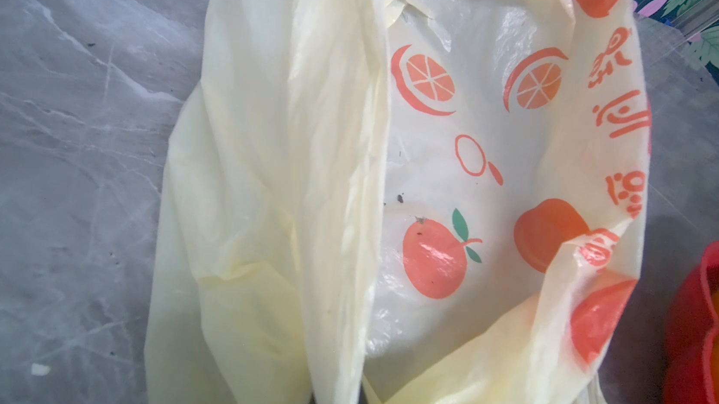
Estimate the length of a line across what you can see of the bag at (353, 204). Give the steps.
Actual size ≈ 22.9 cm
Opposite edges: (161, 204), (644, 204)
Size in pixels = 644 - 161 = 483 px
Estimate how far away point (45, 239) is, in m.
0.119
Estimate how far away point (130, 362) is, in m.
0.114
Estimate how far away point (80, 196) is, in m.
0.129
